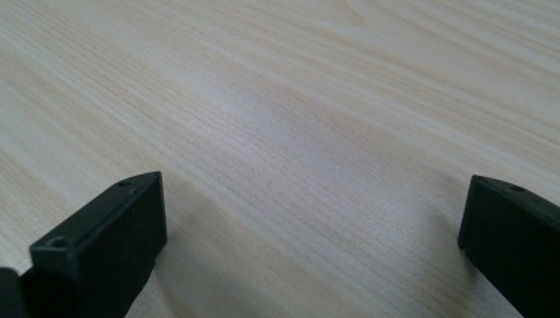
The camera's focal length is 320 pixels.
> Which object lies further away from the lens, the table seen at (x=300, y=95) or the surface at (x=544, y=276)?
the table seen at (x=300, y=95)
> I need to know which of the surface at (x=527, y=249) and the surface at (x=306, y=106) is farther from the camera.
the surface at (x=306, y=106)
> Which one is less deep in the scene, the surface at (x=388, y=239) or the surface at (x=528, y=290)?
the surface at (x=528, y=290)
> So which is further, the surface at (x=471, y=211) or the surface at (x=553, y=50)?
the surface at (x=553, y=50)
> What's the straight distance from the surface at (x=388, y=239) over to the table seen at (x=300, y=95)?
0.063 m
